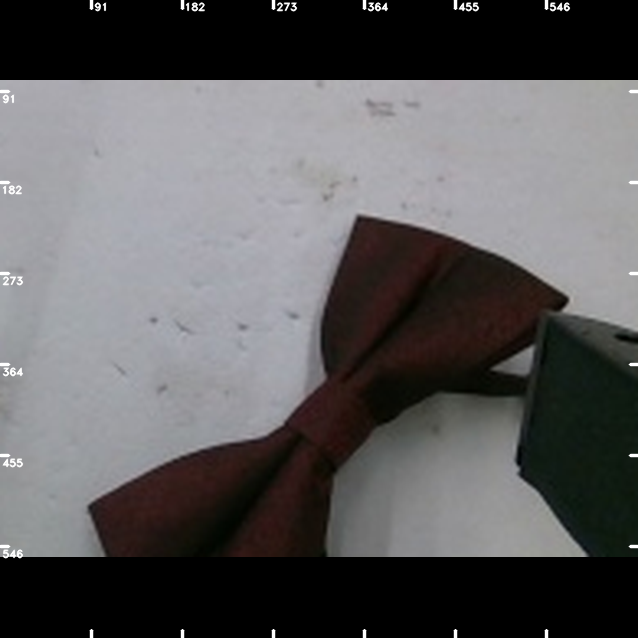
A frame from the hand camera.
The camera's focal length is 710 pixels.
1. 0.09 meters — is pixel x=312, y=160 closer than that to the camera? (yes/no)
No
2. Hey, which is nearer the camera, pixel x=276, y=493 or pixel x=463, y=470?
Pixel x=276, y=493
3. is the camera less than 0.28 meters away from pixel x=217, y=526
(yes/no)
Yes
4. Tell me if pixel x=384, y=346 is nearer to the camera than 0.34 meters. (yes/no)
Yes
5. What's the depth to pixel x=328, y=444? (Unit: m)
Approximately 0.161 meters
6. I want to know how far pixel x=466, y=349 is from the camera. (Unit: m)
Approximately 0.170 meters
